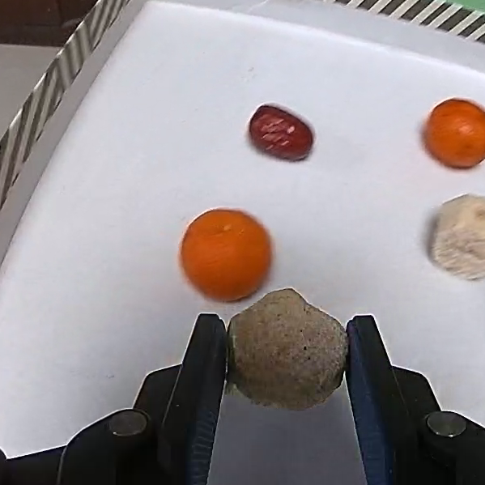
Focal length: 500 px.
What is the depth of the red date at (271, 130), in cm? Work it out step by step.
Actual size: about 2.8 cm
Endpoints: (248, 122), (313, 145)
Apparent size = sqrt((313 - 248)^2 + (145 - 122)^2) = 69 px
Distance from the camera = focal length * actual size / apparent size = 500 * 2.8 / 69 = 20.3 cm
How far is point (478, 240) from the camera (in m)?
0.174
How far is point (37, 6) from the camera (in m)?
1.323
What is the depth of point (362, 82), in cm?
25.1
